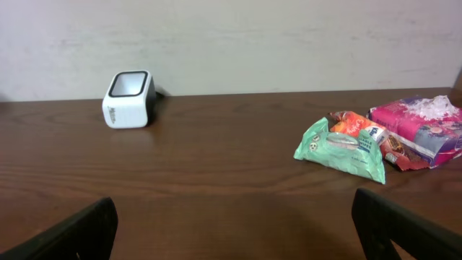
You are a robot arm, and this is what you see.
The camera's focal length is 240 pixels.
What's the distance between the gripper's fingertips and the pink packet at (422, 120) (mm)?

Right now, the pink packet at (422, 120) is 397 millimeters from the gripper tips.

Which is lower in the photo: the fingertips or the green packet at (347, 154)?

In the photo, the fingertips appear lower than the green packet at (347, 154).

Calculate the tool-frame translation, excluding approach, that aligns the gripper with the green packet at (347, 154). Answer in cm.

Aligning the claw with the green packet at (347, 154) in the end effector's frame takes 16.8 centimeters to the right and 9.9 centimeters down.

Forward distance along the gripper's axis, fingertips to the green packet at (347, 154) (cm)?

For the fingertips to be even with the green packet at (347, 154), the arm must advance 21.7 centimeters.

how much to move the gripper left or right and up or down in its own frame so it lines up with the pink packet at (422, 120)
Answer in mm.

To line the gripper up with the pink packet at (422, 120) in its own frame, it should move 294 millimeters to the right and 64 millimeters down.

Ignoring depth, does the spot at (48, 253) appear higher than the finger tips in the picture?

No.

